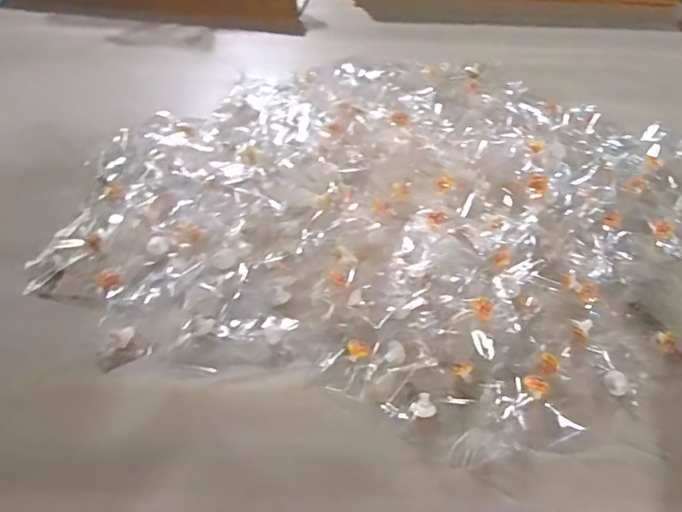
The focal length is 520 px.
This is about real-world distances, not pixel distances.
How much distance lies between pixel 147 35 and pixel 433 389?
0.70 meters

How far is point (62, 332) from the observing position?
53.1 centimetres

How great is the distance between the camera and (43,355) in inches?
20.64

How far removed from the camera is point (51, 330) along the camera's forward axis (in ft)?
1.76

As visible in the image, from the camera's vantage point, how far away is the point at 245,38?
2.668ft

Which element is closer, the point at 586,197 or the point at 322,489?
the point at 322,489

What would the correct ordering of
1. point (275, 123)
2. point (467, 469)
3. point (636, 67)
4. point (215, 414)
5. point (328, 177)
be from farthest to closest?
point (636, 67)
point (275, 123)
point (328, 177)
point (215, 414)
point (467, 469)

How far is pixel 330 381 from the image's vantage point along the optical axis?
46.7cm

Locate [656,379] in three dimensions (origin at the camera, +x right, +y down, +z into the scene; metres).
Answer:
(0.278, 0.109, 0.432)

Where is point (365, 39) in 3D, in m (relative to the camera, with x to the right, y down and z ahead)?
(0.042, -0.355, 0.813)

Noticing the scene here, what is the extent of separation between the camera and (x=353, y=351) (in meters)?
0.47

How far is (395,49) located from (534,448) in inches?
25.22

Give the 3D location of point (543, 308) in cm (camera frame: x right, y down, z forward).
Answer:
(19.1, 4.9, 46.7)

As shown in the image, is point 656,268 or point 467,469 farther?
point 656,268

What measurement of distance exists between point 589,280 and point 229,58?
619 millimetres

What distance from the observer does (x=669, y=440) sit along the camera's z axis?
40.6cm

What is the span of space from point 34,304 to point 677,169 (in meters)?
0.70

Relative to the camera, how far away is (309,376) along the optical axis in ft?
1.55

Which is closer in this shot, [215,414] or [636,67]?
[215,414]

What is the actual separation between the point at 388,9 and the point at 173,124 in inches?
18.19

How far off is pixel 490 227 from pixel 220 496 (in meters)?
0.31

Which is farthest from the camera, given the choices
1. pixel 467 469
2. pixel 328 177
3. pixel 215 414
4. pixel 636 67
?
pixel 636 67

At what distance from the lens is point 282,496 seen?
43.0 centimetres
